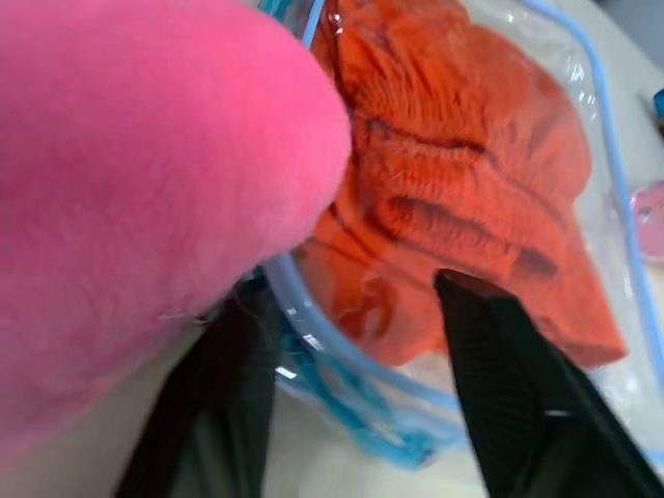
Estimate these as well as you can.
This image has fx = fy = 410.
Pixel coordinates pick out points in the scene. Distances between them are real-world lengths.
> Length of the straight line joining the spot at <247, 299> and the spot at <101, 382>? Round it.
1 in
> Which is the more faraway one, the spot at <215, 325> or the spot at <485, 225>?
the spot at <485, 225>
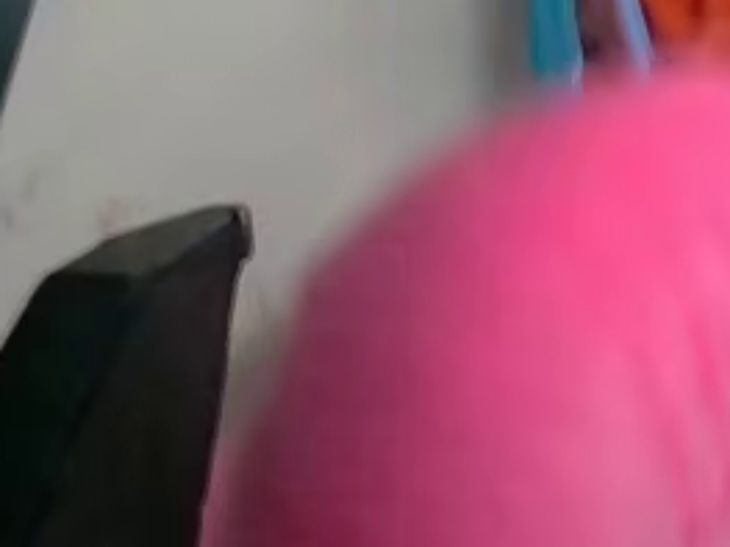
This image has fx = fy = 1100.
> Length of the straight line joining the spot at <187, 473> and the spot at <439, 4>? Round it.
8 in
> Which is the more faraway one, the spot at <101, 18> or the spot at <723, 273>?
the spot at <101, 18>
